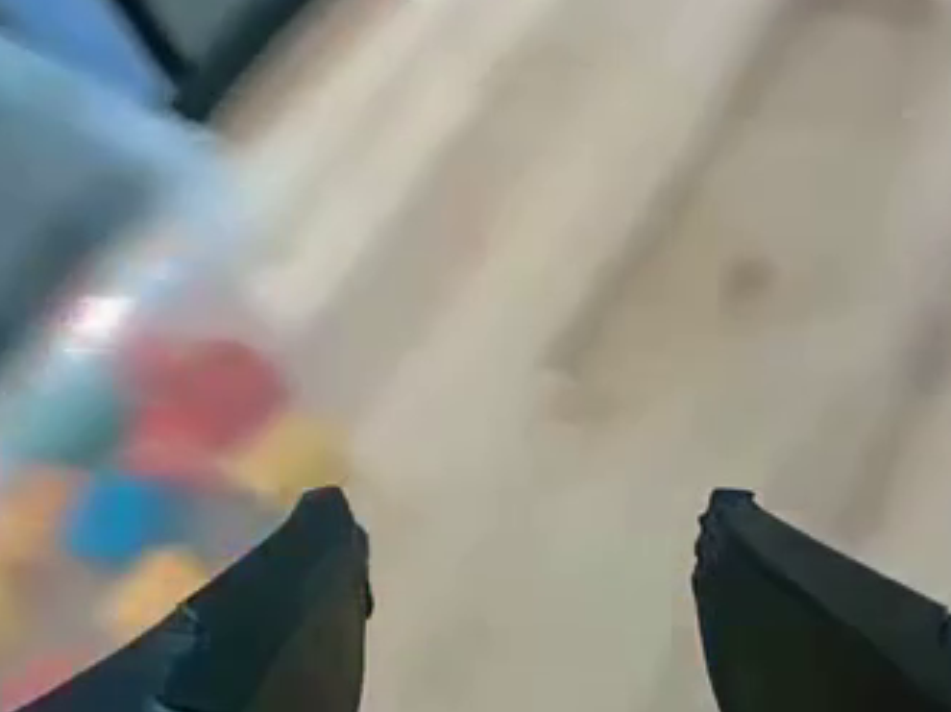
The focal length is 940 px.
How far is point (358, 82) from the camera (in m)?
0.46
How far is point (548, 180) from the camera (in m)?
0.39
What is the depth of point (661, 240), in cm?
36.1
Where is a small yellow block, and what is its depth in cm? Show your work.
Pixel: (289, 462)
Edges: (235, 483), (338, 438)
Size in pixels = √((338 − 235)² + (483 − 438)²) = 112 px
True size ≈ 4.2 cm
Depth = focal length × true size / size in pixels = 940 × 4.2 / 112 = 35.2 cm
